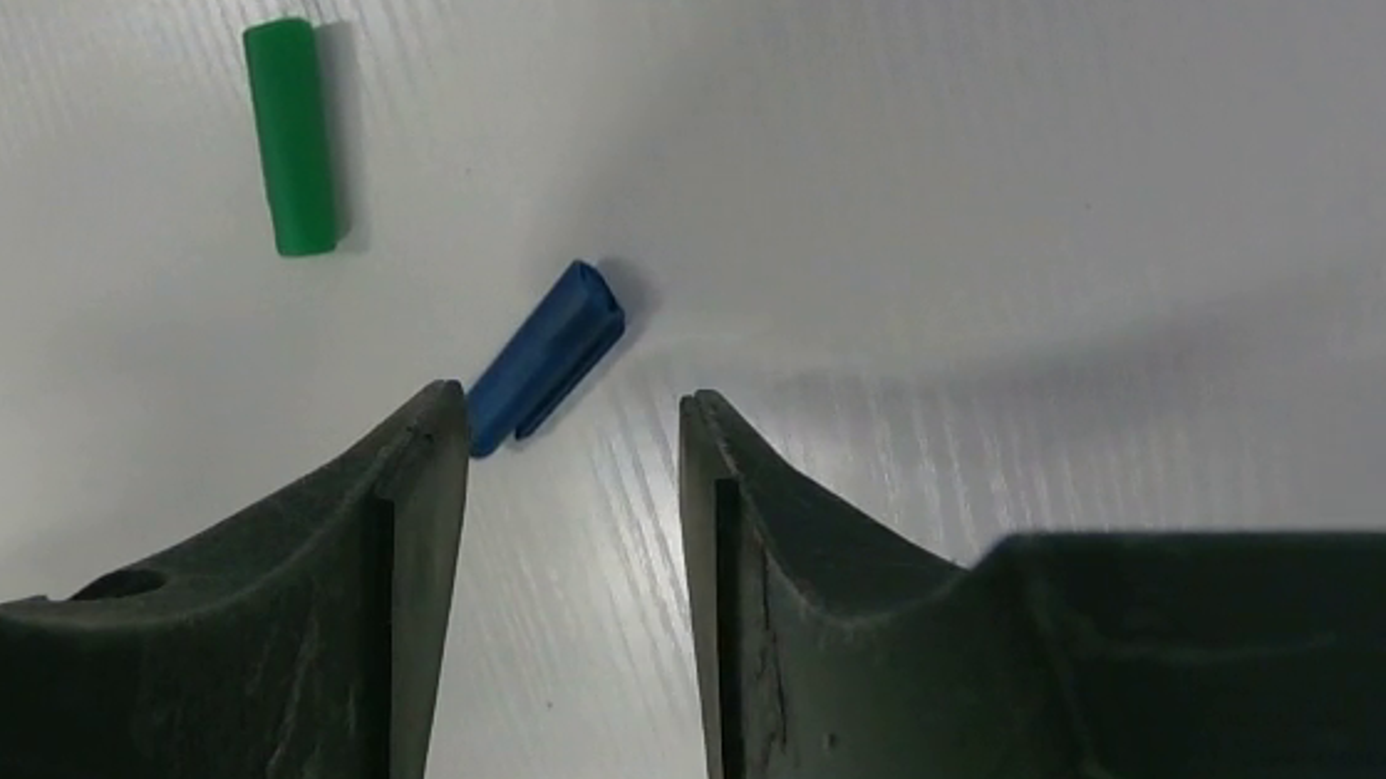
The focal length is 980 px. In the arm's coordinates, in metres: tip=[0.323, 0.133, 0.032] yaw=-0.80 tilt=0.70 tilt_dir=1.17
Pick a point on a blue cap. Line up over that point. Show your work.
Blue cap: at (578, 321)
Where the gripper would land: (635, 354)
Offset right in the image ≈ -0.009 m
Offset up in the image ≈ 0.007 m
Image right, in the arm's axes = (cos(yaw), sin(yaw)) = (cos(-0.80), sin(-0.80)) = (0.697, -0.717)
Image up, in the arm's axes = (-sin(yaw), cos(yaw)) = (0.717, 0.697)
Move = offset right × image right + offset up × image up = -0.009 × (0.697, -0.717) + 0.007 × (0.717, 0.697) = (-0.001, 0.011) m
New position = tip + move = (0.323, 0.133) + (-0.001, 0.011) = (0.322, 0.144) m
Distance to move = √((-0.001)² + 0.011²) = 0.011 m
Lined up already (within 0.02 m)? 0.011 < 0.02, so yes
